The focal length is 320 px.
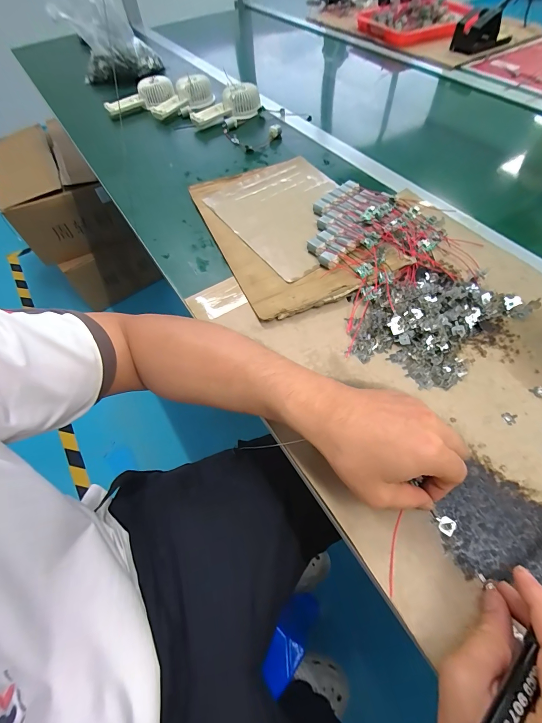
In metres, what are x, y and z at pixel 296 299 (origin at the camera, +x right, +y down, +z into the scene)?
(0.033, -0.080, 0.410)

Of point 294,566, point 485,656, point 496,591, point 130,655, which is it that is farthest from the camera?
point 294,566

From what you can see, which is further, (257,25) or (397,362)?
(257,25)

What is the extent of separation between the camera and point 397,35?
2.891 feet

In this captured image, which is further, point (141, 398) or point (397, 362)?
point (141, 398)

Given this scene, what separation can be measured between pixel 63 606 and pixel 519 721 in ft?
1.030

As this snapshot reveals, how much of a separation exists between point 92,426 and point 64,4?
117.2 centimetres

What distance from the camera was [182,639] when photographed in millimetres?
326

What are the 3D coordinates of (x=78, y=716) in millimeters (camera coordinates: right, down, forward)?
(-141, 259, 232)

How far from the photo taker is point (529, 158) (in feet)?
4.335

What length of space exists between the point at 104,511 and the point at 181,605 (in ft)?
0.503

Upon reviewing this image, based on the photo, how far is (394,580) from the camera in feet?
0.831

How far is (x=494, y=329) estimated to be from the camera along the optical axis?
14.81 inches

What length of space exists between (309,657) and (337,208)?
883 mm

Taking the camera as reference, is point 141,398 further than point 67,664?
Yes

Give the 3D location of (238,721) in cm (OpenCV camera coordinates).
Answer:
(-3.0, 33.8, 29.7)

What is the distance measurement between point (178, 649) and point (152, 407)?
0.960 m

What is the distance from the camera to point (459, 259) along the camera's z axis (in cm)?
43.9

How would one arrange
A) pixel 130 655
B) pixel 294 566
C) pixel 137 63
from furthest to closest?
pixel 137 63 → pixel 294 566 → pixel 130 655

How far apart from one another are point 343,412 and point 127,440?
1125 mm

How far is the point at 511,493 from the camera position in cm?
28.5

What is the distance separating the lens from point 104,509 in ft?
1.347

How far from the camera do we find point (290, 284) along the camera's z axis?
0.425m
